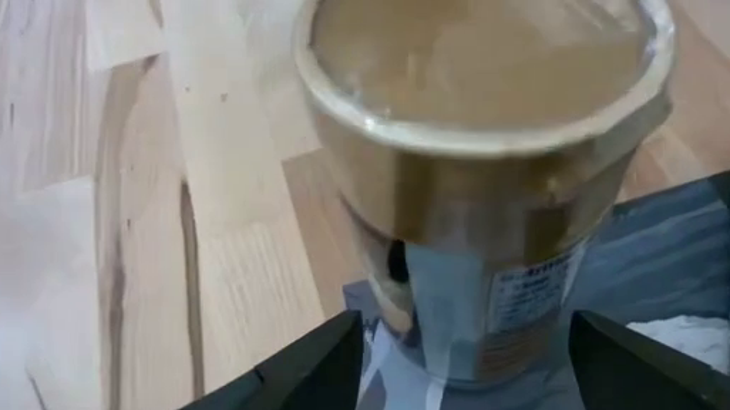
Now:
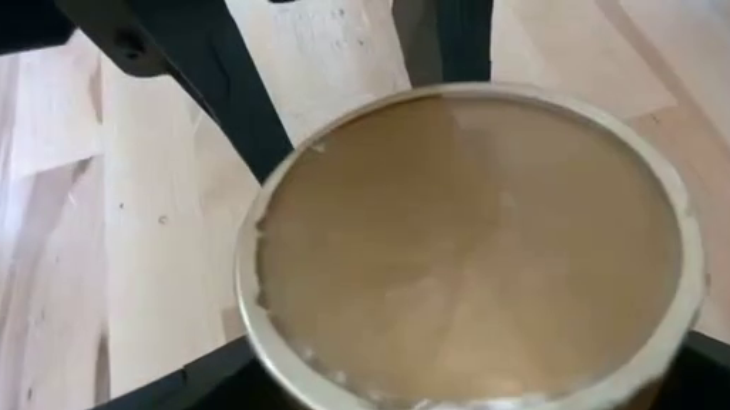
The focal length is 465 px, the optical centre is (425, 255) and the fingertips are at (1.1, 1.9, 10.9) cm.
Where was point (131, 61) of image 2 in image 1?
out of view
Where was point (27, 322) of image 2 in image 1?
[119, 174]
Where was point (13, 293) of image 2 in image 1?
[104, 158]
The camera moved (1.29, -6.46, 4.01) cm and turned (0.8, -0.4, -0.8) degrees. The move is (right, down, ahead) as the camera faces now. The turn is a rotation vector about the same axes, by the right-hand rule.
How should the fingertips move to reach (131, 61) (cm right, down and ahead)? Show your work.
In image 1: out of view, so can't triangulate
Estimated depth: about 11.1 cm
Right of the camera = (x - centre x) * depth / focal length = (131 - 425) * 11.1 / 465 = -7.0 cm
Down from the camera = (y - centre y) * depth / focal length = (61 - 255) * 11.1 / 465 = -4.6 cm
Offset = (right, down, depth) - fingertips = (-7.0, -4.6, 11.1) - (1.1, 1.9, 10.9) = (-8.1, -6.5, 0.2) cm
Would the fingertips close on that exact spot? no
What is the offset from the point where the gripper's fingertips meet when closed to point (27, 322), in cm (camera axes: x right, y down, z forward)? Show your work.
In image 1: (119, 174)
Lens distortion: small
With the camera's turn undone = (119, 174) rotated by (-0.8, 0.4, 0.8) degrees = (125, 177)
Shift in y = 177 - 322 = -145 px
Pixels from centre = 177 - 255 = -78 px
Depth = (focal length * move down - pixels from centre * move ahead) / shift = (465 * (-6.46) - (-78) * 4.01) / (-145) = (-3003.9 - (-312.78)) / (-145) = -2691.12 / (-145) = 18.6 cm
Right of the camera: about -16.1 cm
Down from the camera: about 2.7 cm
Offset = (right, down, depth) - fingertips = (-16.1, 2.7, 18.6) - (1.1, 1.9, 10.9) = (-17.2, 0.8, 7.7) cm
Would the fingertips close on that exact spot? no
